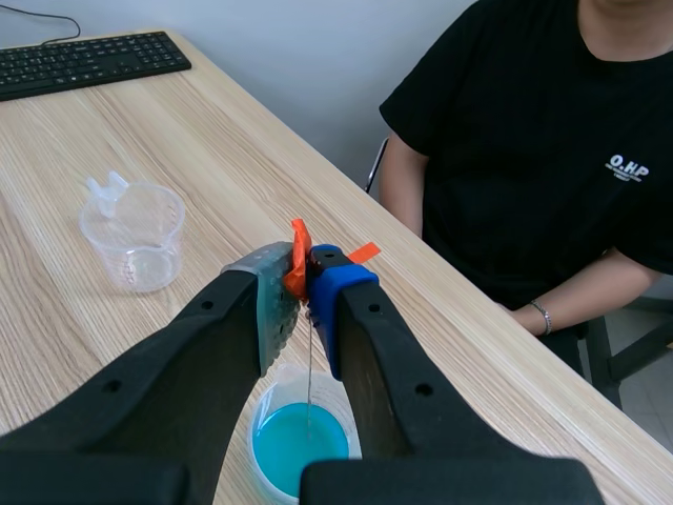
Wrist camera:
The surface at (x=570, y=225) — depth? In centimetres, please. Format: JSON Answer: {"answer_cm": 62.5}
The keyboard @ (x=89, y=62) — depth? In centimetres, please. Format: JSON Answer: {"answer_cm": 66.3}
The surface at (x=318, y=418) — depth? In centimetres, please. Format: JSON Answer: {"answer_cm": 36.1}
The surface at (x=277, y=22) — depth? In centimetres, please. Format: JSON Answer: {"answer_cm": 80.5}
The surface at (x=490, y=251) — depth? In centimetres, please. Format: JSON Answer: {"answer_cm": 68.3}
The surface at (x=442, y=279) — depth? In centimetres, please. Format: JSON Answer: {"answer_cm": 52.9}
